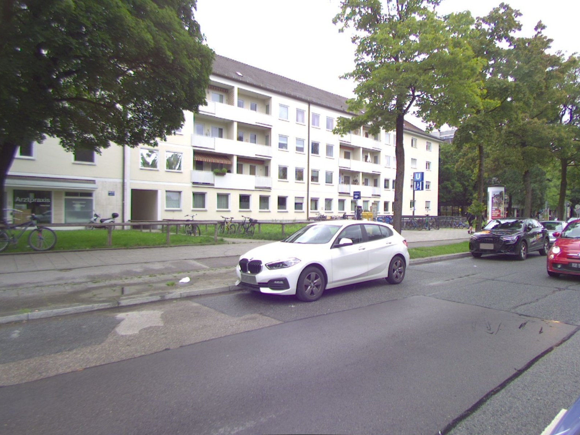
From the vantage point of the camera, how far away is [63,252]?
10.9 m

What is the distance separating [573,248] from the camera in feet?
27.8

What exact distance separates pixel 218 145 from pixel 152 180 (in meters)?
6.26

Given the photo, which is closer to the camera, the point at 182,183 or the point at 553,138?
the point at 553,138

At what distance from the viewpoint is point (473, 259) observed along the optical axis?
12649 mm

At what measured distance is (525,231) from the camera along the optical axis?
508 inches

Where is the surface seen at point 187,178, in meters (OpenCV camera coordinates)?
(-8.26, -3.06, 29.42)

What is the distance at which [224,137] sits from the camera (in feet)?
108

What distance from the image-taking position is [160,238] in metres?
14.7

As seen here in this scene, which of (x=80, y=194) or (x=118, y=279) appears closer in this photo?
(x=118, y=279)

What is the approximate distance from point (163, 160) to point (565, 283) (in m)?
26.4

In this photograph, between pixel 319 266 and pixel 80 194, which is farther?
pixel 80 194

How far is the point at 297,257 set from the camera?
6.42m

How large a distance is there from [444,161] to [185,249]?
55838mm

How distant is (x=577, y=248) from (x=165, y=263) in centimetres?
1034

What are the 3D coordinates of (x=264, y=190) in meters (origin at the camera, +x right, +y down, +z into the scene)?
(-2.39, -2.49, 34.27)

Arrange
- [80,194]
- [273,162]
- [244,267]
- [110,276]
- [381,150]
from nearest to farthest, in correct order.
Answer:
[244,267] < [110,276] < [80,194] < [273,162] < [381,150]

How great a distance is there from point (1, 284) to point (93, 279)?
5.01 ft

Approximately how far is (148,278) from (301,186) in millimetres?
29747

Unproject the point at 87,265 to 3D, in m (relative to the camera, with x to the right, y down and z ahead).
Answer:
(-4.95, 1.14, 9.06)

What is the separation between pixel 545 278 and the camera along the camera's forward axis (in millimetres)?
8515

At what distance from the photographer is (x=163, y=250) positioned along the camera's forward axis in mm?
12085

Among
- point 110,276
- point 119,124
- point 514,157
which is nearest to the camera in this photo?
point 110,276
